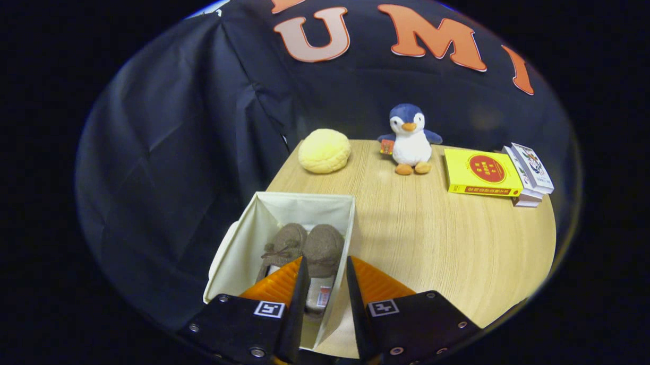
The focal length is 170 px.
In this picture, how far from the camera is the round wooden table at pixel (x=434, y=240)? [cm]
31.6
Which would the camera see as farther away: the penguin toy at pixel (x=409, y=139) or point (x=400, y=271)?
penguin toy at pixel (x=409, y=139)
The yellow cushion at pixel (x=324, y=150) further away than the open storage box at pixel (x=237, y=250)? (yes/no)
Yes.
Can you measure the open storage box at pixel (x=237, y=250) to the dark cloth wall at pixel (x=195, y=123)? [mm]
648
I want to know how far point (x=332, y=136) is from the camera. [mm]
499
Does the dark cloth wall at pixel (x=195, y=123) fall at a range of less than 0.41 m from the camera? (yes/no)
No.
